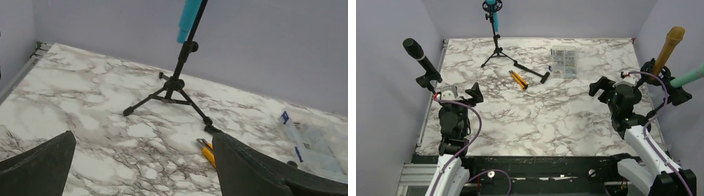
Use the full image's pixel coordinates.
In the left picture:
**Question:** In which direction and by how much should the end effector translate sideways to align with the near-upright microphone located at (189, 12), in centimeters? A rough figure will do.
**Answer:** right 8

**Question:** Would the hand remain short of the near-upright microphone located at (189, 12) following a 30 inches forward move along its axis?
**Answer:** no

